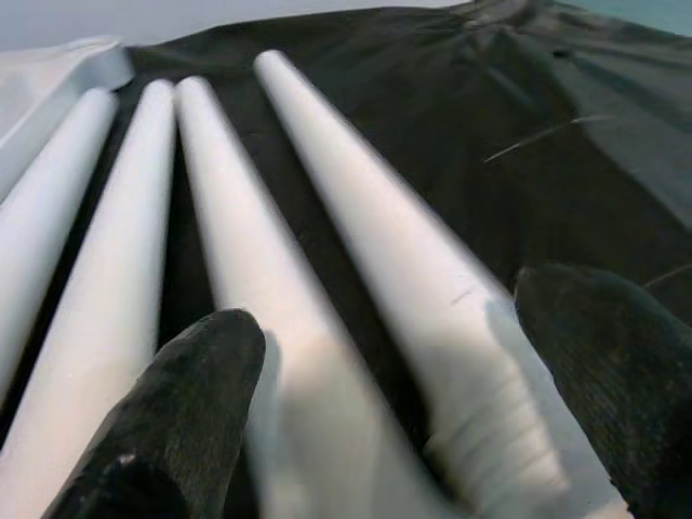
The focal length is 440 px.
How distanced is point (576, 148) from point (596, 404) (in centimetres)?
19.0

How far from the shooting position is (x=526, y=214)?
19.7cm

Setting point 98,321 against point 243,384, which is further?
point 98,321

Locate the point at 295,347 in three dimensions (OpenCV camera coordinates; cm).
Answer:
(-1.5, 2.7, 12.6)

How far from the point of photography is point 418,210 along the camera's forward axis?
0.173 metres

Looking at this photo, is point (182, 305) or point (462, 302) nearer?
point (462, 302)

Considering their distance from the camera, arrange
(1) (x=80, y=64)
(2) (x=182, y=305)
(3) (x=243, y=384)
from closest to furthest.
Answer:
(3) (x=243, y=384), (2) (x=182, y=305), (1) (x=80, y=64)

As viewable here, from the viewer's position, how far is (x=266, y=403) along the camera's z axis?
114 millimetres

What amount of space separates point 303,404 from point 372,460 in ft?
0.073

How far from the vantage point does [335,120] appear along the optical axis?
231 millimetres

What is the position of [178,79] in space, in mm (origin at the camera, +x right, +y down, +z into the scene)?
(-145, -150, 379)

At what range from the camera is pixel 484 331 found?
11.9 centimetres

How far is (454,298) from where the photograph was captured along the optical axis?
0.431 feet

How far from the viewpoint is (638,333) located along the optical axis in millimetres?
68

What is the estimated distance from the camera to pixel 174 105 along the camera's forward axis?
0.950 feet

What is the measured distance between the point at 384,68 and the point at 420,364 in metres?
0.281

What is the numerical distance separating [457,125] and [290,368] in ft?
0.638

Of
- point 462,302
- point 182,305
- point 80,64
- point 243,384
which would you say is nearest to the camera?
point 243,384

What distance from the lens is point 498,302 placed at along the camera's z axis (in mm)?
129

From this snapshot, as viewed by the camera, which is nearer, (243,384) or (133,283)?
(243,384)

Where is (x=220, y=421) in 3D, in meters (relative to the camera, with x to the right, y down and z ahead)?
(-0.021, 0.029, 0.074)
